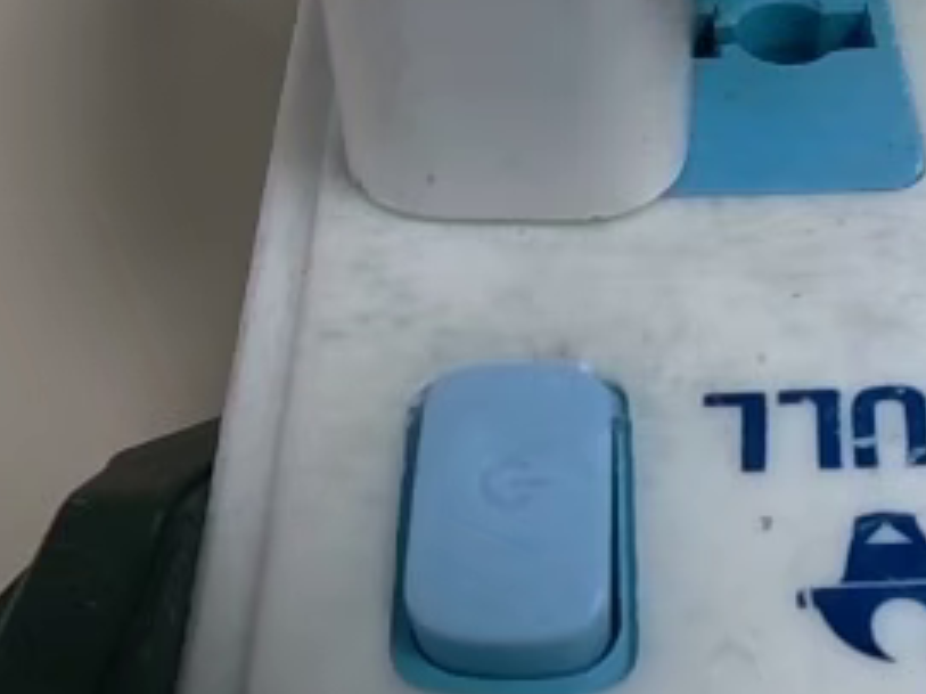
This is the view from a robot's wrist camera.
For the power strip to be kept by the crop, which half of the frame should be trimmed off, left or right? Left
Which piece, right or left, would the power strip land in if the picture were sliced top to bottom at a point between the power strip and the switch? Right
